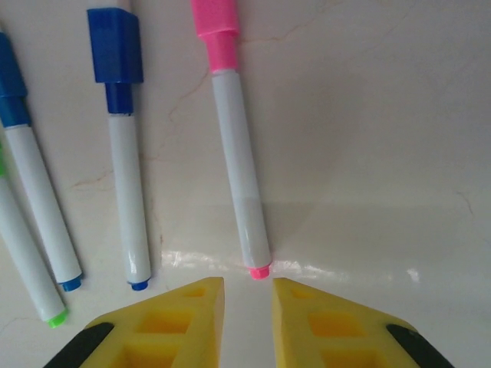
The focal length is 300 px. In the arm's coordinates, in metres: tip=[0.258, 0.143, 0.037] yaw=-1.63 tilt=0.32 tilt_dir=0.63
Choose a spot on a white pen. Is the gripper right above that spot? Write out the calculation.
White pen: pixel (215, 15)
Going straight down, the gripper lands at: (258, 262)
Error right in the image: about -0.013 m
Error up in the image: about 0.083 m
Image right, in the arm's axes = (cos(yaw), sin(yaw)) = (cos(-1.63), sin(-1.63)) = (-0.059, -0.998)
Image up, in the arm's axes = (-sin(yaw), cos(yaw)) = (0.998, -0.059)
Move = error right * image right + error up * image up = -0.013 * (-0.059, -0.998) + 0.083 * (0.998, -0.059) = (0.084, 0.008) m
New position = tip + move = (0.258, 0.143) + (0.084, 0.008) = (0.342, 0.151) m
Distance to move = sqrt(0.084^2 + 0.008^2) = 0.084 m
Lined up (within 0.02 m)? 0.084 >= 0.02, so no
